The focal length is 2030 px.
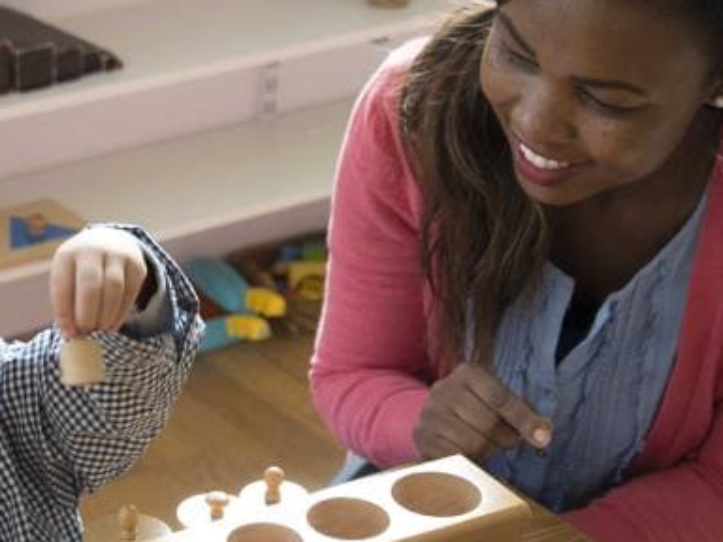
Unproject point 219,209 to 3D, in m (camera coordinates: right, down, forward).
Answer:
(-0.21, -0.09, 2.99)

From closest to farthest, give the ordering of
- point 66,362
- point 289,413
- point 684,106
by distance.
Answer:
1. point 66,362
2. point 684,106
3. point 289,413

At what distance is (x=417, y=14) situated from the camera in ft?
10.4

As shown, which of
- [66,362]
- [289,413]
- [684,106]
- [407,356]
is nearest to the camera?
[66,362]

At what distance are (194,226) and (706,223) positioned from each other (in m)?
1.44

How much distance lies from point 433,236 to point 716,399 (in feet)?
0.88

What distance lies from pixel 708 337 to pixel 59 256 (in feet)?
1.96

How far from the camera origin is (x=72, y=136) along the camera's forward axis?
3.11m

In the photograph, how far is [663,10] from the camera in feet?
4.54

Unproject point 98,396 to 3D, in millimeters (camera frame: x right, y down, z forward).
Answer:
(-174, 83, 1339)

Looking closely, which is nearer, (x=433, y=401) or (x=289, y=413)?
(x=433, y=401)

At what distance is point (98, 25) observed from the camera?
9.85 feet

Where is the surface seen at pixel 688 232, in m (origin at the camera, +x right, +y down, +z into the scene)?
(0.25, -0.03, 1.59)

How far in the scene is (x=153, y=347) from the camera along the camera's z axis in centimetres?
131

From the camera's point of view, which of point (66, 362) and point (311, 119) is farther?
point (311, 119)

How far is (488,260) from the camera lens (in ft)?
5.27

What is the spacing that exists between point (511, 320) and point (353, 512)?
473 millimetres

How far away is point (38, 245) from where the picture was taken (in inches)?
111

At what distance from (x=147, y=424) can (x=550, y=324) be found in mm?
396

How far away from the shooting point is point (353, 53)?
11.4 feet

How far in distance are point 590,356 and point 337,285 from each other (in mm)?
232

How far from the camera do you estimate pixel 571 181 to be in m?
1.47

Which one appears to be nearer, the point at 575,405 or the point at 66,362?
the point at 66,362
